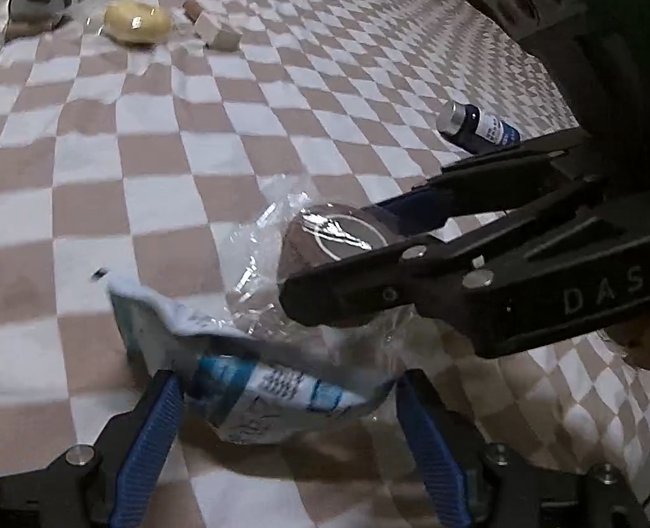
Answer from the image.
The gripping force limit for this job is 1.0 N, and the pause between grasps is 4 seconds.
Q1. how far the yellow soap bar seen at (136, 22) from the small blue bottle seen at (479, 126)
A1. 0.346 meters

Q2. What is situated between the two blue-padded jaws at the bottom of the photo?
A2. A crinkled blue-and-white packet is between the jaws.

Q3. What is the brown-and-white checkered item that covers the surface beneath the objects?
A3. It is a checkered cloth.

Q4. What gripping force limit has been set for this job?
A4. The gripping force limit is 1.0 N.

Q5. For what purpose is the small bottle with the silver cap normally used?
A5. It is normally used to store contents such as a liquid in a closed container.

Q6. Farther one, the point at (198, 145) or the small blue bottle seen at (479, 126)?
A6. the small blue bottle seen at (479, 126)

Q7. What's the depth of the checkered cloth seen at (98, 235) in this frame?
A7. 0.163 meters

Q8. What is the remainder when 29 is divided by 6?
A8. The remainder is 5.

